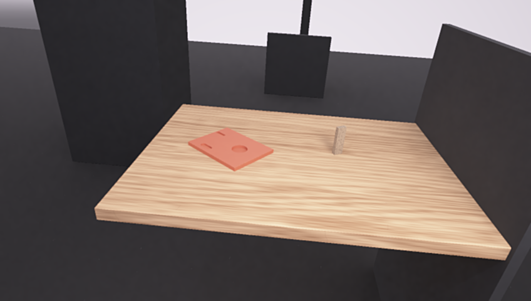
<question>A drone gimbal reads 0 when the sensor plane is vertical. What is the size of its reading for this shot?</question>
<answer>28°.</answer>
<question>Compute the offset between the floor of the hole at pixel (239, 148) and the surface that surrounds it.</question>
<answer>0.8 cm.</answer>
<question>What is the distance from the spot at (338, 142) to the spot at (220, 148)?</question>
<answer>28.5 cm.</answer>
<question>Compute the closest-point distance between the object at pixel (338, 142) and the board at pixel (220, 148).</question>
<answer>14.7 cm.</answer>
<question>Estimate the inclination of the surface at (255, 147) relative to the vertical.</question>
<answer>90°.</answer>
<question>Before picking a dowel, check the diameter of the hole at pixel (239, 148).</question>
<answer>3.9 cm.</answer>
